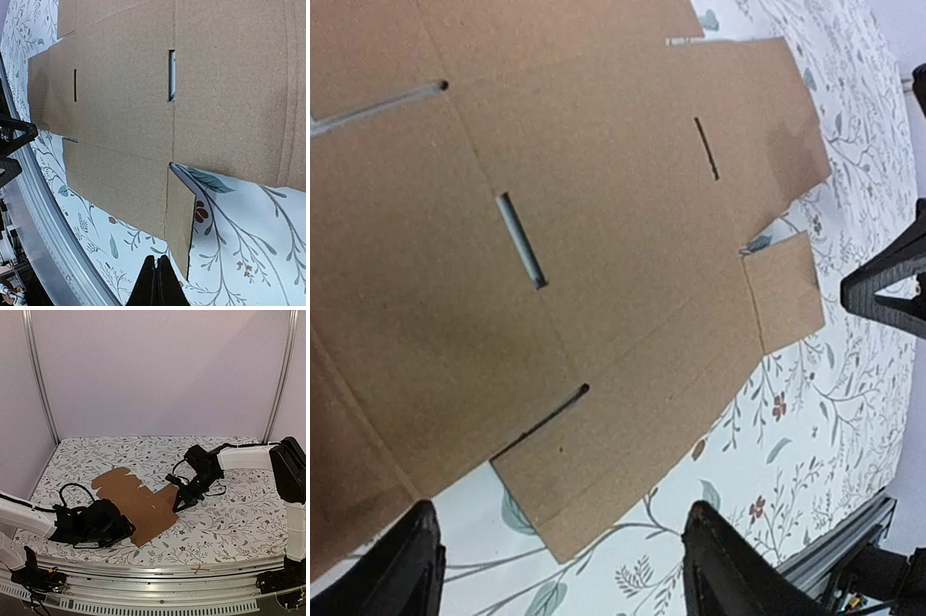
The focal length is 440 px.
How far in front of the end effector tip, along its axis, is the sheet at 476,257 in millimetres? about 54mm
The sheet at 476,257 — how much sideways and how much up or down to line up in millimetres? left by 25mm; up by 47mm
